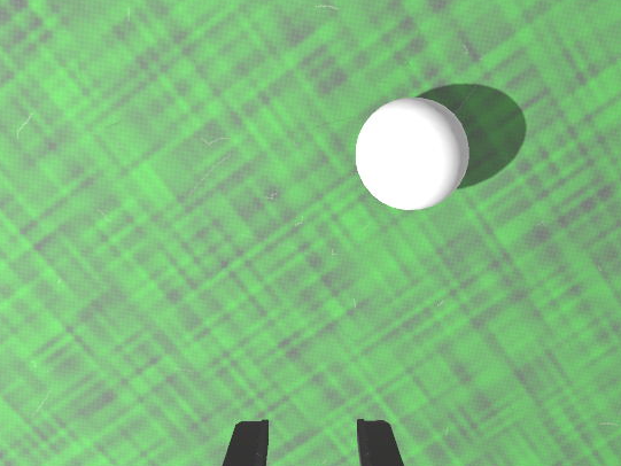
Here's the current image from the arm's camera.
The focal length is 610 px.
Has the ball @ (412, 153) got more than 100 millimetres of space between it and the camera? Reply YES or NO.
YES
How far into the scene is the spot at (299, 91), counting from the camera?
245 millimetres from the camera.
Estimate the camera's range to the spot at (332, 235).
Roughly 261 millimetres from the viewpoint.
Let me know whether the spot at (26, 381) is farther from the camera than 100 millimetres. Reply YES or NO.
YES
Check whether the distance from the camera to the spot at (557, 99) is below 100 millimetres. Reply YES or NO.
NO
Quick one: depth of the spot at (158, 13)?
The depth is 237 millimetres.
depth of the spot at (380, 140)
The camera is 216 millimetres from the spot at (380, 140).
